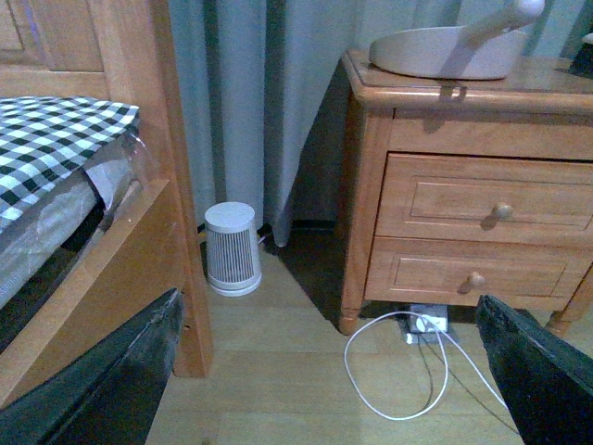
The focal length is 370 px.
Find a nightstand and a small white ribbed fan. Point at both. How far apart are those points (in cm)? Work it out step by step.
Nightstand: at (463, 213), depth ≈ 59.0 cm
Small white ribbed fan: at (232, 248), depth ≈ 81.2 cm
Difference across the image ≈ 41.4 cm
Depth difference = 81.2 − 59.0 = 22.2 cm
Distance = √(difference across the image² + depth difference²) = √(41.4² + 22.2²) = 47.0 cm
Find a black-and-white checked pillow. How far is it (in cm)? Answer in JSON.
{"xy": [56, 139], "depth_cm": 31.7}
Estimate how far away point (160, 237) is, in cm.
43.2
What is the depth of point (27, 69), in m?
0.42
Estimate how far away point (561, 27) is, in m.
0.77
